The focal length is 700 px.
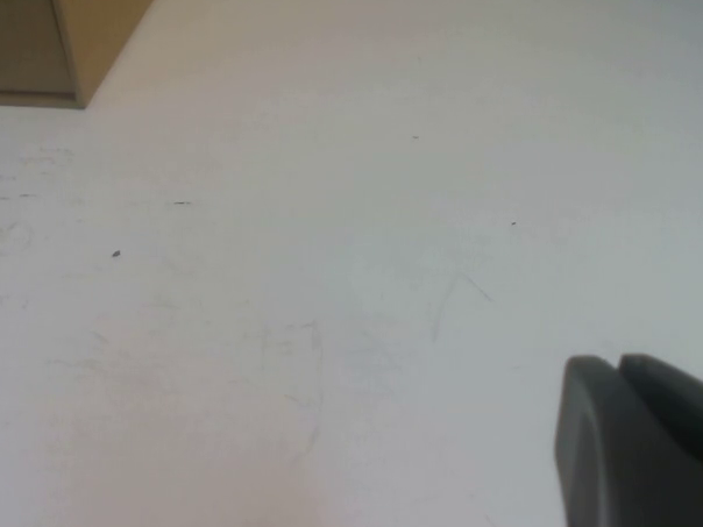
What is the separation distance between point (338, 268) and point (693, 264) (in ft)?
0.548

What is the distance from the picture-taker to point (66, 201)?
359 millimetres

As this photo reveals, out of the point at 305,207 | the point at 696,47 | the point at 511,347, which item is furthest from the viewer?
the point at 696,47

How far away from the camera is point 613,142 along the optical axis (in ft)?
1.364

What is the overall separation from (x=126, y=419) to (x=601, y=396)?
20.4 centimetres

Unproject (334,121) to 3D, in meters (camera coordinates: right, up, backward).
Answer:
(-0.010, 0.086, -0.426)

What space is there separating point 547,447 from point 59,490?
17.1 centimetres

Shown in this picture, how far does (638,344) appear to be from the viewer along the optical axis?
0.296 meters

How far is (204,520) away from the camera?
231 millimetres

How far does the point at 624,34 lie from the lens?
531 millimetres

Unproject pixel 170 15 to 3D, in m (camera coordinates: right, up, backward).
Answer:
(-0.136, 0.187, -0.534)

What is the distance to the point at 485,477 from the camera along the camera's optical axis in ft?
0.807

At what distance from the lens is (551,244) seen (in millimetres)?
344

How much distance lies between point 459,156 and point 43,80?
0.247m

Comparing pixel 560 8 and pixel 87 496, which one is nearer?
pixel 87 496

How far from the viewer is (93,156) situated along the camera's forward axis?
1.282 ft

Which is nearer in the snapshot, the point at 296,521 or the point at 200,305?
the point at 296,521

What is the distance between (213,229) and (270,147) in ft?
0.258

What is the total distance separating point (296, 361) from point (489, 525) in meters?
0.097

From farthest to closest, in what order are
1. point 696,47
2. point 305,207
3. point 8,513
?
point 696,47, point 305,207, point 8,513

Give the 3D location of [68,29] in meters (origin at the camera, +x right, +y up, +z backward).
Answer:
(-0.158, 0.131, -0.396)

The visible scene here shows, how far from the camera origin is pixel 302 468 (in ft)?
0.810
